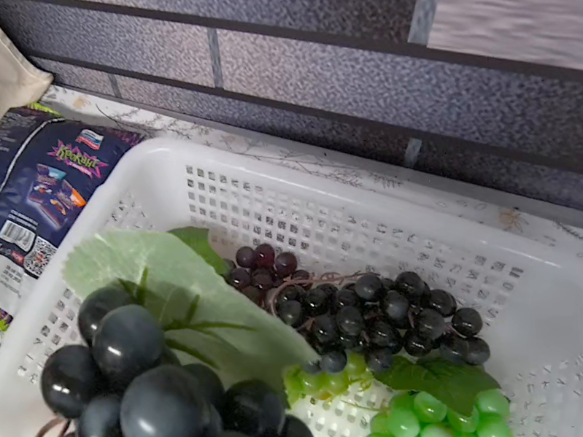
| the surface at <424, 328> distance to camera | 14.0 inches. |
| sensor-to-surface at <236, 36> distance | 19.1 inches. |
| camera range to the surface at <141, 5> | 19.0 inches. |
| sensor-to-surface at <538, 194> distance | 20.8 inches. |
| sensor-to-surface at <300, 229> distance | 16.1 inches. |
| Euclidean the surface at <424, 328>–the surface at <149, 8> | 14.7 inches. |
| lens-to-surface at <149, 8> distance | 19.1 inches. |
